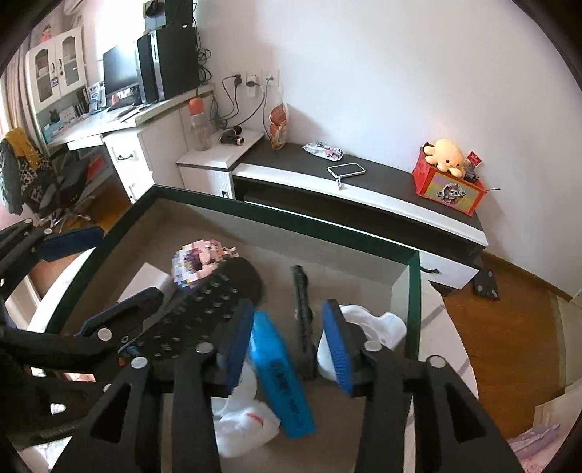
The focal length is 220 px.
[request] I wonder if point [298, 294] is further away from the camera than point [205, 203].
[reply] no
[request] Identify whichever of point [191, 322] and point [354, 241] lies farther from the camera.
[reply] point [354, 241]
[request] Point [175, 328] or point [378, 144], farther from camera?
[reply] point [378, 144]
